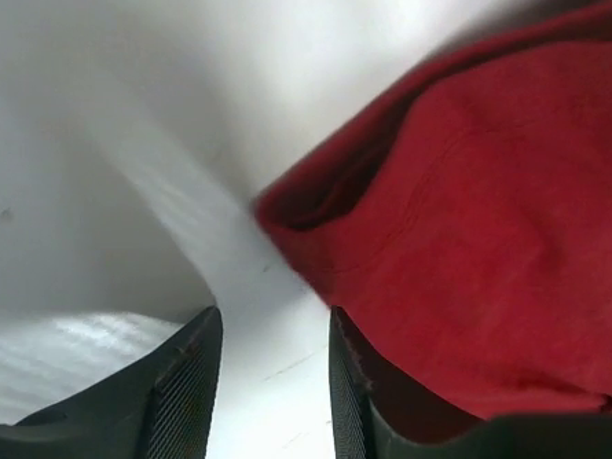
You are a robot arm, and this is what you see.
What's the extra depth of the spot at pixel (223, 346) beyond the spot at pixel (329, 57)?
~3.7 cm
What's the extra depth of the spot at pixel (209, 246) beyond the spot at pixel (2, 125)?
~4.1 cm
What's the extra depth of the spot at pixel (138, 355) beyond the spot at pixel (209, 62)?
~3.4 cm
What's the camera's distance to the spot at pixel (345, 15)?
~11.6 cm
Q: distance between the spot at pixel (209, 246) and the spot at pixel (329, 57)?
~5.2 cm
